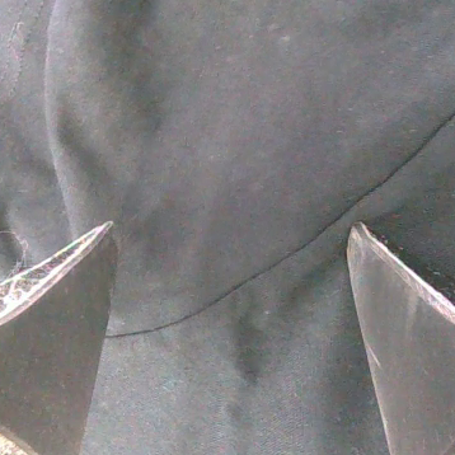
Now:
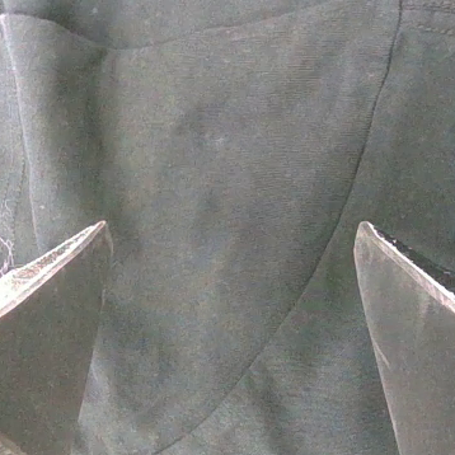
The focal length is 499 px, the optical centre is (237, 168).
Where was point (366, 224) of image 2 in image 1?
moved
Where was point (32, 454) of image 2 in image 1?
on the gripper
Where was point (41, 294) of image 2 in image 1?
on the gripper
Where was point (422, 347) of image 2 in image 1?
on the gripper
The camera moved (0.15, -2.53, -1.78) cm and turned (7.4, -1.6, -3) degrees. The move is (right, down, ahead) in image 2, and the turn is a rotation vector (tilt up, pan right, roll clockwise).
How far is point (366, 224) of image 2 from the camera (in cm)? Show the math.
Match in image 1: it moved, so can't triangulate
Depth ~ 14.3 cm
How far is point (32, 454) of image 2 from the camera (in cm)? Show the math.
Match in image 1: it moves with the camera, so can't triangulate
Depth ~ 9.3 cm
